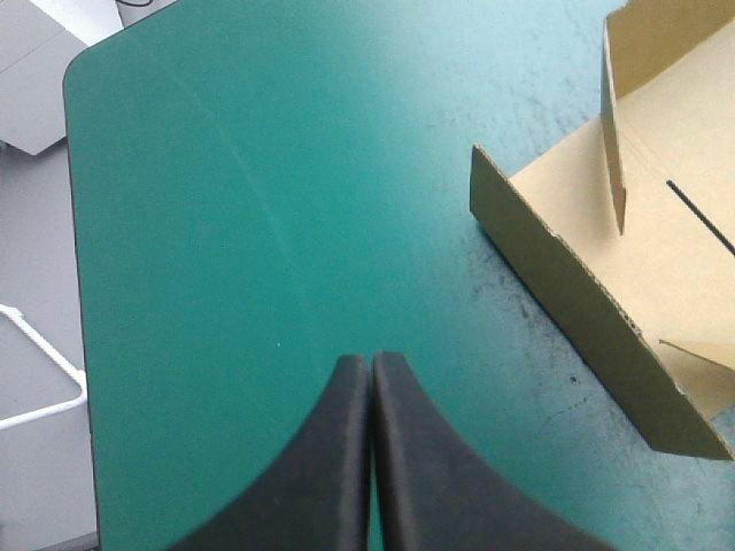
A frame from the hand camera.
**Question:** From the camera's point of view, is the spot at pixel 667,421 or the spot at pixel 717,48 farther away?
**Answer:** spot at pixel 717,48

**Question:** Need the farther of the spot at pixel 53,359 and the spot at pixel 628,398 from the camera.
**Answer:** spot at pixel 53,359

**Question:** Answer this for the image: the spot at pixel 268,39 closer to the camera than the spot at pixel 640,371? Reply YES or NO.
**Answer:** NO

**Question:** What's the depth of the spot at pixel 252,488 in this frame? In centimeters, please. Leave out the unit.
**Answer:** 7.2

**Question:** how far apart the spot at pixel 667,421 and the spot at pixel 717,48
In centimeters, please. Leave out the unit.
**Answer:** 24.9

